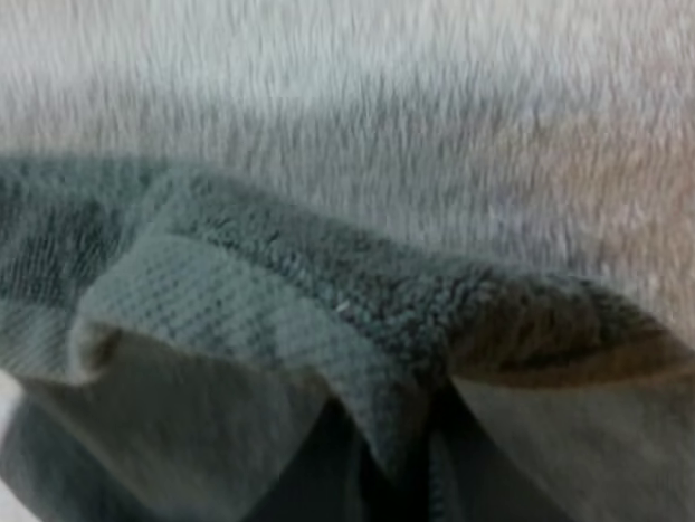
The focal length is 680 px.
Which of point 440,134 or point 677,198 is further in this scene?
point 440,134

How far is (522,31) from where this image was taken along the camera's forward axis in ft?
0.699

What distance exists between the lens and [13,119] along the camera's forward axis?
0.314m

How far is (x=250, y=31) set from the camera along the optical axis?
255 millimetres

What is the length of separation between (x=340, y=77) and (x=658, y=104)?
0.104m

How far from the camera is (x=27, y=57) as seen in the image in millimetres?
307

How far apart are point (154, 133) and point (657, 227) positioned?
191 mm

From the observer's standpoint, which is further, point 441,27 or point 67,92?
point 67,92

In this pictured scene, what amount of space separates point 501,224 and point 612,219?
0.110 ft

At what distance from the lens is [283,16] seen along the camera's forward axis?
0.816 feet

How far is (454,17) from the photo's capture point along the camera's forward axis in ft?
0.727

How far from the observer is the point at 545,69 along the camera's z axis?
0.211 m

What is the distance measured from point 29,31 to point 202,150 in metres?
0.107

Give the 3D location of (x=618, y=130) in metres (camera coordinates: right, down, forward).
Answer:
(0.081, -0.039, 0.203)

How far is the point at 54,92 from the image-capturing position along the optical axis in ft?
0.990

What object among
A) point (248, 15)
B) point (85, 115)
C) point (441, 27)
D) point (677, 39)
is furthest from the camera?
point (85, 115)

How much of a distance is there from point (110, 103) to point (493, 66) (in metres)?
0.161

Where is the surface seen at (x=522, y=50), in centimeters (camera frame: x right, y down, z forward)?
(5.5, -6.6, 21.3)

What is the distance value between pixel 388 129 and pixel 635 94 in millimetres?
78

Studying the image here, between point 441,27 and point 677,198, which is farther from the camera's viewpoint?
point 441,27

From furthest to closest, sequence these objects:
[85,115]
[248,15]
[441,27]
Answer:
1. [85,115]
2. [248,15]
3. [441,27]

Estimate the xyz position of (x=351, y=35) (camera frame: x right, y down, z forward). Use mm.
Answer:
(1, -78, 238)

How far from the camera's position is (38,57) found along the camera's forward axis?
30.4cm
